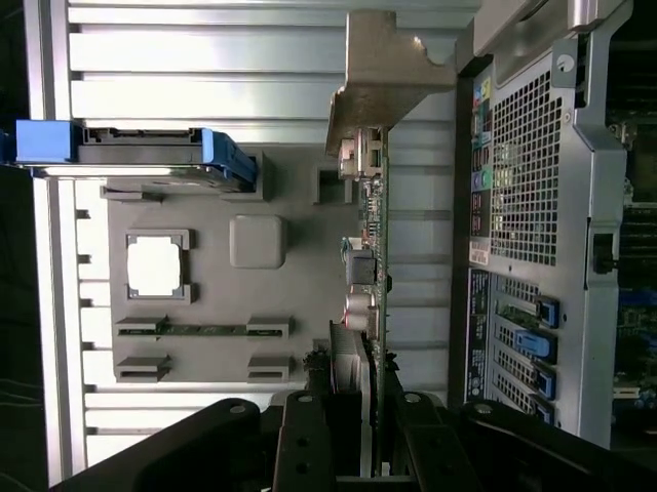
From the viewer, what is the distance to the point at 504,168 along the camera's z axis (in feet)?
0.932

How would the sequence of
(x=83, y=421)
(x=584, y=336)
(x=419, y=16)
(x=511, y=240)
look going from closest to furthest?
(x=584, y=336)
(x=511, y=240)
(x=419, y=16)
(x=83, y=421)

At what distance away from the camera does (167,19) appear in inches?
13.64

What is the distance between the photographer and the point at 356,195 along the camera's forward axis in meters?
0.352

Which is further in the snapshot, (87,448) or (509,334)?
(87,448)

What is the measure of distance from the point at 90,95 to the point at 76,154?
192 millimetres

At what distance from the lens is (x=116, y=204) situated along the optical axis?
1.148 ft

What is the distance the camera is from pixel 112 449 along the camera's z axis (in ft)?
1.232

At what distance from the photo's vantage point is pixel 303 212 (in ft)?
1.164

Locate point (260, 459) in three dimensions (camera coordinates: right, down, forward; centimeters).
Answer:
(-1.7, 5.2, 10.0)

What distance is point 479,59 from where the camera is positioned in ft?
0.995

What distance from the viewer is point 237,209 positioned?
353 mm

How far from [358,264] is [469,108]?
0.263 metres

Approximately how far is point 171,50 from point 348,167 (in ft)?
0.967

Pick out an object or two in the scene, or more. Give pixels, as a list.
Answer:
- graphics card (375, 257)

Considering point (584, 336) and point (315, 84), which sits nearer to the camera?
point (584, 336)

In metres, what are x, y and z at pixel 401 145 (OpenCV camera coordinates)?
(0.065, -0.093, 0.355)

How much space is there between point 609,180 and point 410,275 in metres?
0.191
